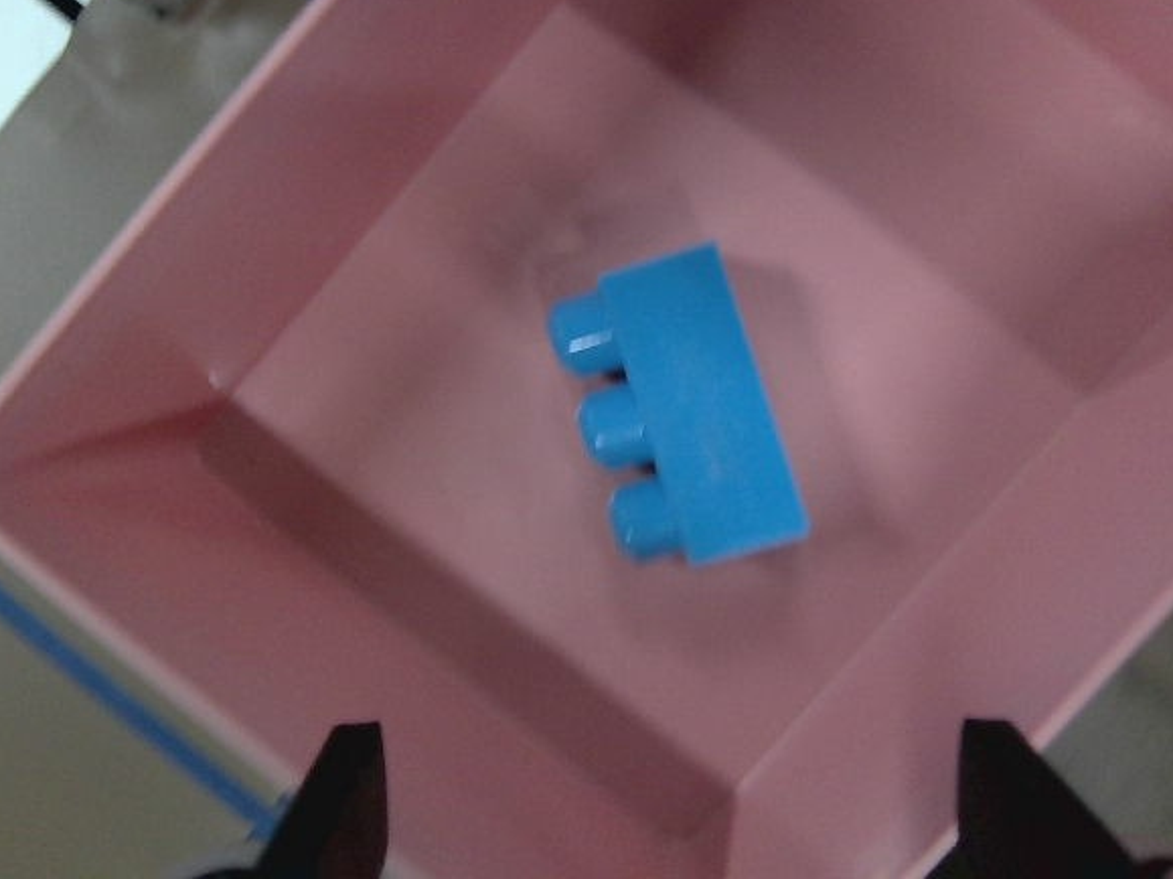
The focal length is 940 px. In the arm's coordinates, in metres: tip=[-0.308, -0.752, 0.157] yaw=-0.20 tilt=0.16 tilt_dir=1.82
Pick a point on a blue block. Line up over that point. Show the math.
Blue block: at (681, 408)
Where the gripper would land: (677, 582)
Offset right in the image ~ 0.003 m
Offset up in the image ~ 0.058 m
Image right, in the arm's axes = (cos(yaw), sin(yaw)) = (cos(-0.20), sin(-0.20)) = (0.980, -0.199)
Image up, in the arm's axes = (-sin(yaw), cos(yaw)) = (0.199, 0.980)
Move = offset right * image right + offset up * image up = 0.003 * (0.980, -0.199) + 0.058 * (0.199, 0.980) = (0.014, 0.056) m
New position = tip + move = (-0.308, -0.752) + (0.014, 0.056) = (-0.294, -0.696) m
Distance to move = sqrt(0.014**2 + 0.056**2) = 0.058 m
Lined up already (within 0.02 m)? 0.058 >= 0.02, so no
